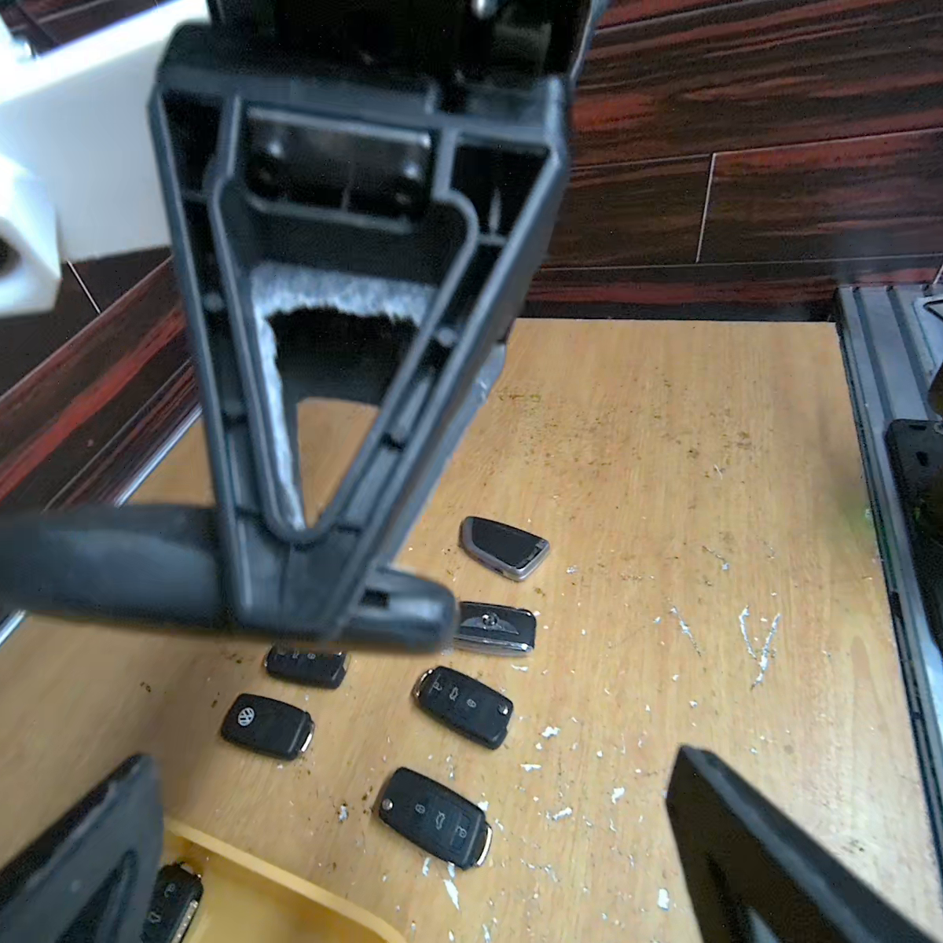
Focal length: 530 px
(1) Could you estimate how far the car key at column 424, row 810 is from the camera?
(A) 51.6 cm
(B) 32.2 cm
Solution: (B)
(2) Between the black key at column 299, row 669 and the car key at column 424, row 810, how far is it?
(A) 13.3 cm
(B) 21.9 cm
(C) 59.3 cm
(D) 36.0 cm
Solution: (A)
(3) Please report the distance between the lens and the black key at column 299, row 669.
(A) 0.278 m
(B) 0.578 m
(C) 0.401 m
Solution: (C)
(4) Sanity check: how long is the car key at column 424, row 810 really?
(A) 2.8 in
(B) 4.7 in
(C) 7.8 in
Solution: (A)
